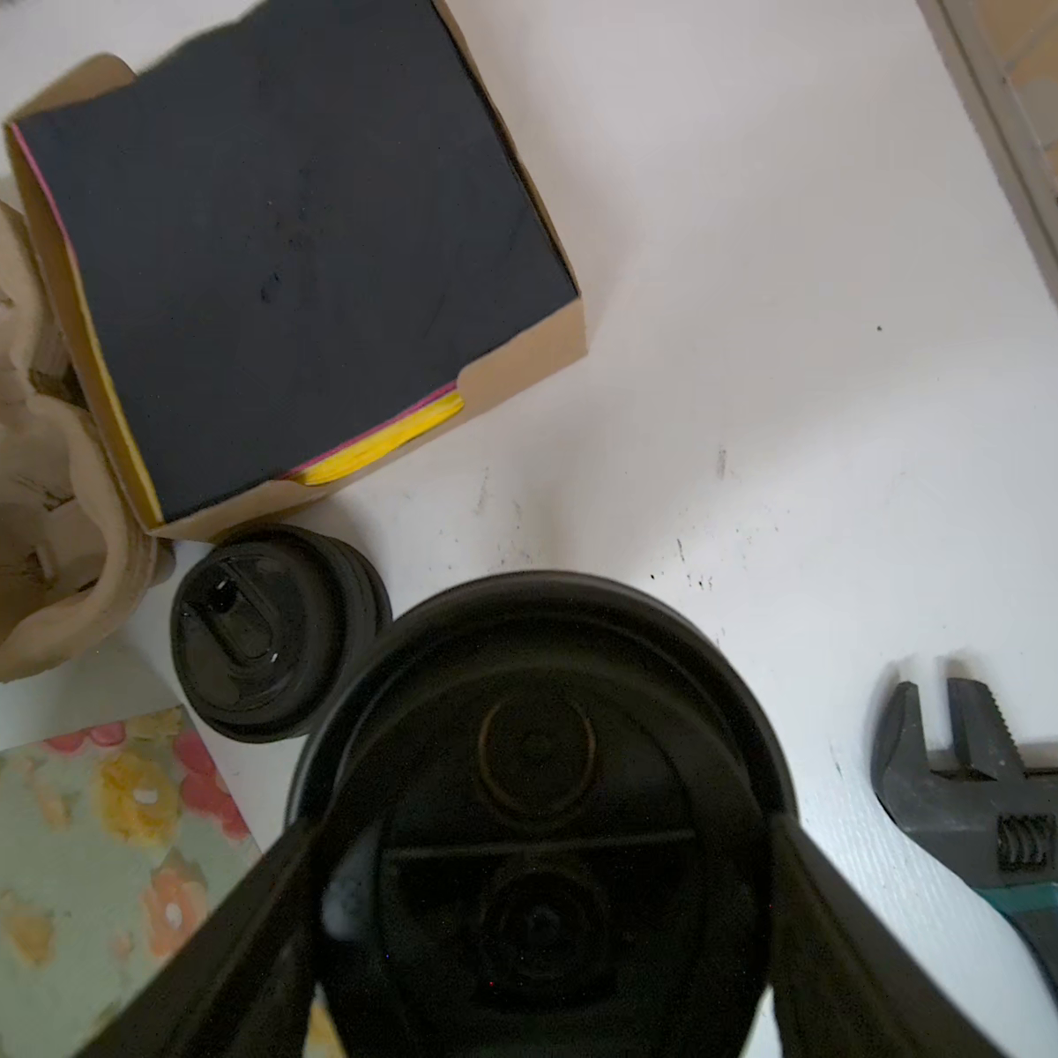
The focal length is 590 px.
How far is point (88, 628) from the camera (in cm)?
24.9
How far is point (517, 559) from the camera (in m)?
0.289
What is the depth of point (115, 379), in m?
0.266
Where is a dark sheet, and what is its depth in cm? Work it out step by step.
Pixel: (300, 240)
Edges: (94, 325), (497, 129)
Size in the image = √((497 − 94)² + (325 − 129)²) = 448 px
True size ≈ 20.1 cm
Depth = focal length × true size / size in the image = 590 × 20.1 / 448 = 26.5 cm
